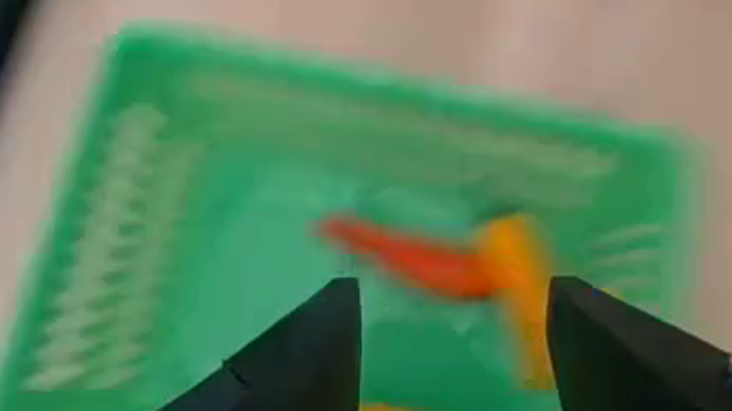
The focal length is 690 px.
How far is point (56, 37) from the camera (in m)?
0.239
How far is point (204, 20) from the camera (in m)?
0.239
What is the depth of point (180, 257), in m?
0.216
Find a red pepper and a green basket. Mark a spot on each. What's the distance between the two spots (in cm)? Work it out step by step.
Red pepper: at (438, 267), depth ≈ 20.9 cm
Green basket: at (250, 138), depth ≈ 21.8 cm
Offset in the image plane ≈ 7.2 cm
Depth offset = 21.8 - 20.9 = 0.9 cm
Total distance = sqrt(offset in the image plane^2 + depth offset^2) = sqrt(7.2^2 + 0.9^2) = 7.3 cm
